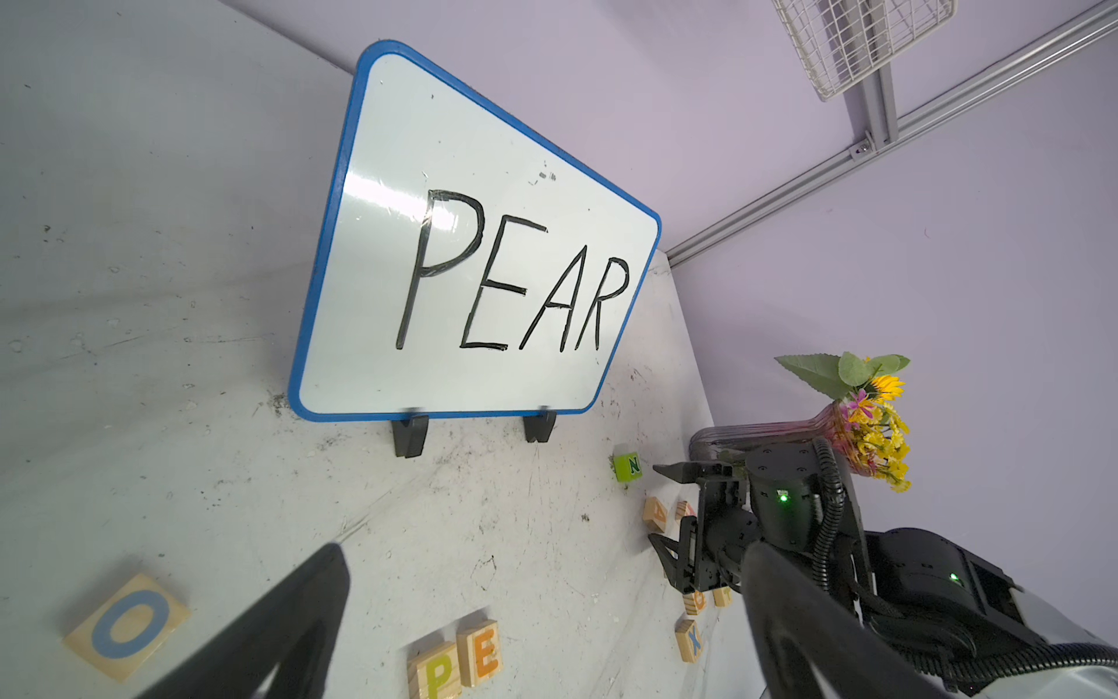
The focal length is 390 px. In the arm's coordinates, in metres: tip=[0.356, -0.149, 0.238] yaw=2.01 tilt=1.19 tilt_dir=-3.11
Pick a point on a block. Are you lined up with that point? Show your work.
Block: pixel (134, 622)
Spot straight below the gripper: (289, 588)
Gap right in the picture ≈ -0.063 m
Gap up in the picture ≈ -0.014 m
Picture right, in the arm's axes = (cos(yaw), sin(yaw)) = (cos(2.01), sin(2.01)) = (-0.425, 0.905)
Picture up, in the arm's axes = (-sin(yaw), cos(yaw)) = (-0.905, -0.425)
Move = gap right × picture right + gap up × picture up = -0.063 × (-0.425, 0.905) + (-0.014) × (-0.905, -0.425) = (0.039, -0.051) m
New position = tip + move = (0.356, -0.149) + (0.039, -0.051) = (0.395, -0.200) m
Length of the move = √(0.039² + (-0.051)²) = 0.064 m
Lined up (within 0.02 m)? 0.064 ≥ 0.02, so no
